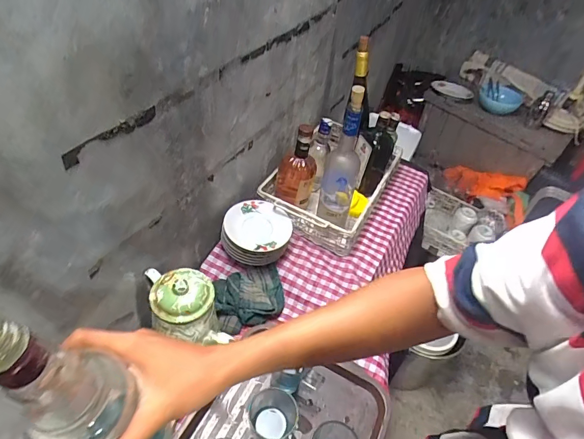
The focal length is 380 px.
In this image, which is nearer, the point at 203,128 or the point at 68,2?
the point at 68,2

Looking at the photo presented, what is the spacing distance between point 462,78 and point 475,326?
6.112 feet

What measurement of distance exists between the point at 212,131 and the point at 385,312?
459mm

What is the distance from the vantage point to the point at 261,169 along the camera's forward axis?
3.142 ft

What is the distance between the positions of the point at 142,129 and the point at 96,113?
0.257 feet

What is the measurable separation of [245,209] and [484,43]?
181.1cm

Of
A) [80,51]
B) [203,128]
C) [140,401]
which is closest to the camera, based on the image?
[140,401]

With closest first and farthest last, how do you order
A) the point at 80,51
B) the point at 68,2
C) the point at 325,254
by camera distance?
1. the point at 68,2
2. the point at 80,51
3. the point at 325,254

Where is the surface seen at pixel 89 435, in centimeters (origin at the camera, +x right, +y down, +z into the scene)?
(-14.9, 15.8, 28.1)

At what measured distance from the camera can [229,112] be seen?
704 millimetres

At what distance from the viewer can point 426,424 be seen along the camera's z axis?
1427 millimetres

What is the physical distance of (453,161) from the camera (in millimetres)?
1786

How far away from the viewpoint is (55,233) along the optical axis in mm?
458

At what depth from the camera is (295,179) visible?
95.2 cm

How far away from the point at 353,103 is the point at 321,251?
1.175ft

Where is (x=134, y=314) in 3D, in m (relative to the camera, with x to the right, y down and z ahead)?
(-0.291, 0.175, 0.708)

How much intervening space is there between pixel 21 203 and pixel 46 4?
7.71 inches

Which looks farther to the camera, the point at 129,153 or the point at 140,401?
the point at 129,153

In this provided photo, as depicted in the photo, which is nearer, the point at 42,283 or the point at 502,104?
the point at 42,283

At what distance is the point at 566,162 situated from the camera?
5.507ft

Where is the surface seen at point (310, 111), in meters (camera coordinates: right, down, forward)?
(0.057, -0.339, 1.205)

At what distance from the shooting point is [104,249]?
55.3 centimetres

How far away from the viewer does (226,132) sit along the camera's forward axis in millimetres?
729
